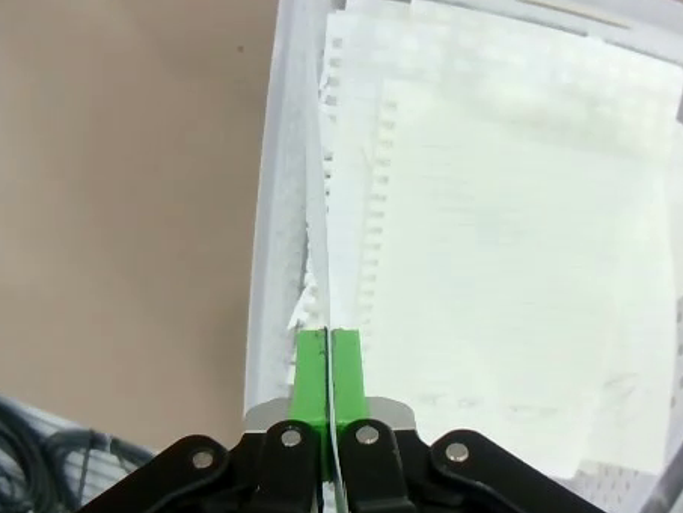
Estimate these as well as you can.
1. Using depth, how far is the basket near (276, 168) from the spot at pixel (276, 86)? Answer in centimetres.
Straight line: 3.0 centimetres.
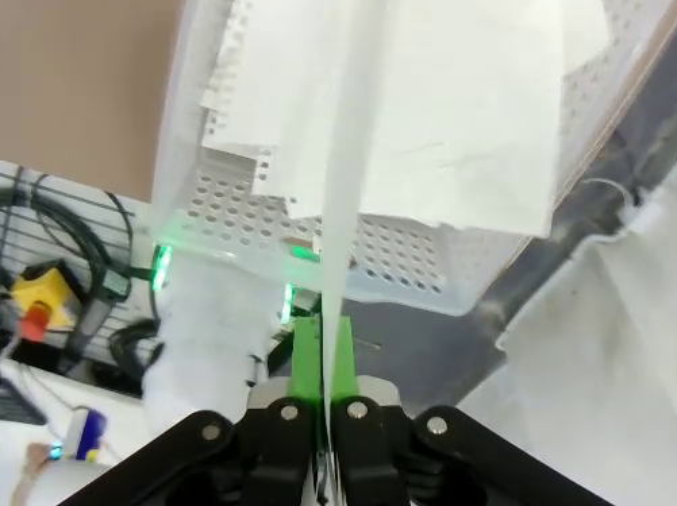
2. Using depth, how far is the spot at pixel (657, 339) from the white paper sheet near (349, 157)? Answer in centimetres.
Straight line: 128.0 centimetres.
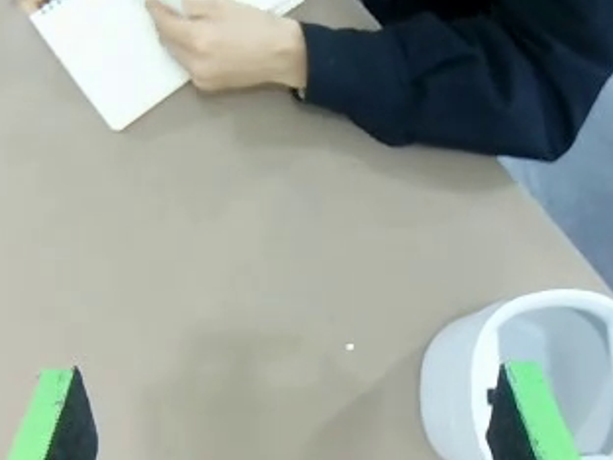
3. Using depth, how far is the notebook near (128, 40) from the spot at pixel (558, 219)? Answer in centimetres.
Straight line: 121.4 centimetres.
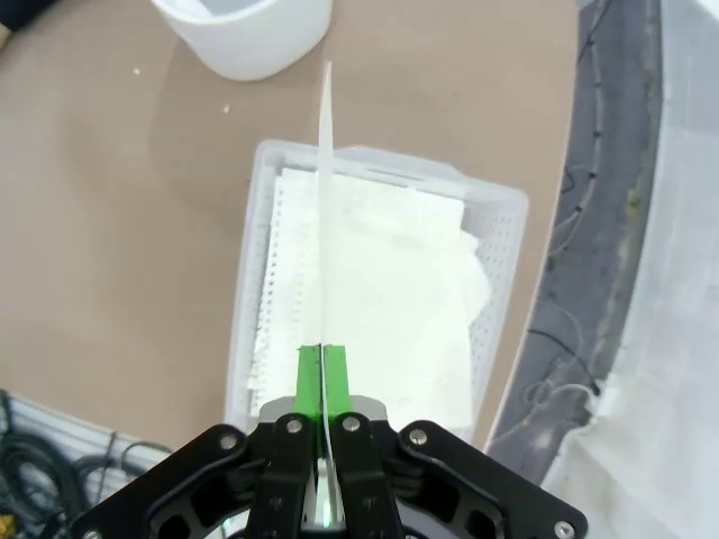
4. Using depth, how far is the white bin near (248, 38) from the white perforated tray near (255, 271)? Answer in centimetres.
Straight line: 17.8 centimetres.
